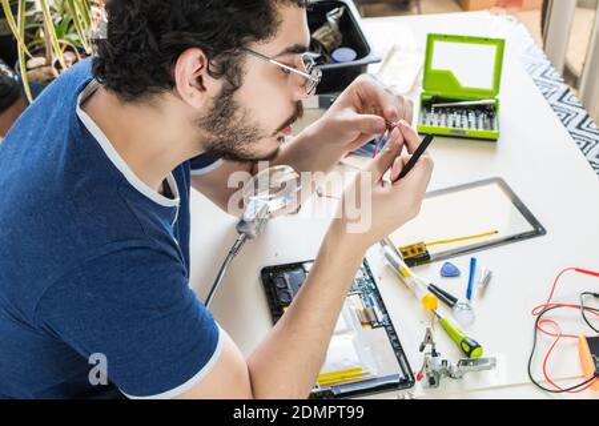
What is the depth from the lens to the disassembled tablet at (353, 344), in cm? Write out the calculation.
Opposite edges: (306, 260), (361, 395)
Actual size parallel to the image plane ≈ 22.1 cm
Size in pixels = sqrt((361 - 306)^2 + (395 - 260)^2) = 146 px
Focal length ≈ 640 px
Distance = focal length * actual size / size in pixels = 640 * 22.1 / 146 = 96.9 cm
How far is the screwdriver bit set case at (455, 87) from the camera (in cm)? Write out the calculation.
Opposite edges: (466, 35), (457, 137)
Actual size parallel to the image plane ≈ 22.0 cm
Size in pixels = sqrt((466 - 457)^2 + (137 - 35)^2) = 102 px
Distance = focal length * actual size / size in pixels = 640 * 22.0 / 102 = 138.0 cm
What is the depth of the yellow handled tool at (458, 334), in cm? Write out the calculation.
Opposite edges: (435, 312), (480, 357)
Actual size parallel to the image plane ≈ 9.5 cm
Size in pixels = sqrt((480 - 435)^2 + (357 - 312)^2) = 64 px
Distance = focal length * actual size / size in pixels = 640 * 9.5 / 64 = 95.0 cm
